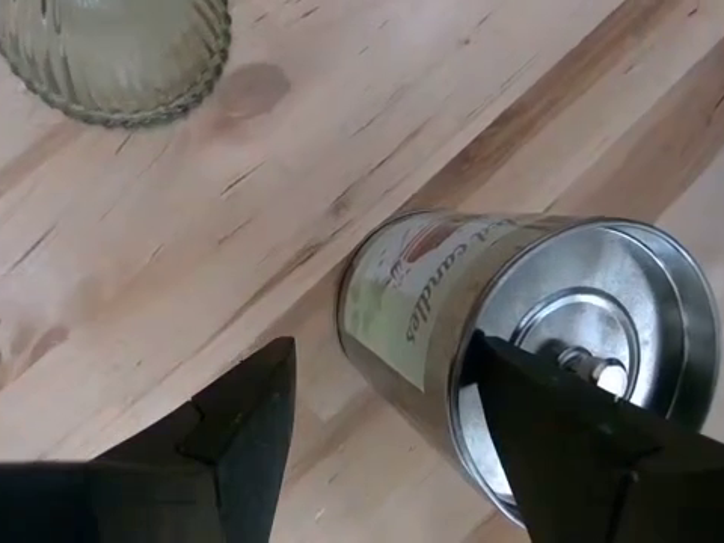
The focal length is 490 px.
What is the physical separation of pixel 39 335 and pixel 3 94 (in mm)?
73

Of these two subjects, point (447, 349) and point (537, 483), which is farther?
point (447, 349)

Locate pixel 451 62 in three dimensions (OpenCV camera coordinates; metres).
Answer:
(0.032, -0.074, 0.172)

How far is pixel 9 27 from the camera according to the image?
0.133 m

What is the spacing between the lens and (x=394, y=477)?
0.196 metres

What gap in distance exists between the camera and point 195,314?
0.162 meters

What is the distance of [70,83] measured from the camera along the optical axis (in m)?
0.140

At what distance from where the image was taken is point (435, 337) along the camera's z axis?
0.107 m

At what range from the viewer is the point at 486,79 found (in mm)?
177

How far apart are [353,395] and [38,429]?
0.108 m

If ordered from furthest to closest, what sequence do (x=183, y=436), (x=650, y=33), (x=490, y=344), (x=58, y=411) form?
(x=650, y=33), (x=58, y=411), (x=490, y=344), (x=183, y=436)

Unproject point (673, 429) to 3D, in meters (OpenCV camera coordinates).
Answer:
(0.042, 0.021, 0.065)

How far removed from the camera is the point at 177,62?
14.6cm

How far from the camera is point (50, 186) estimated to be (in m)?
0.143

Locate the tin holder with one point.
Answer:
(527, 340)

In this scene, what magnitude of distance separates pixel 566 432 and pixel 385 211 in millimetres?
115

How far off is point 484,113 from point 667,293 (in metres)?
0.093

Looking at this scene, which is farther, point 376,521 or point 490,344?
point 376,521
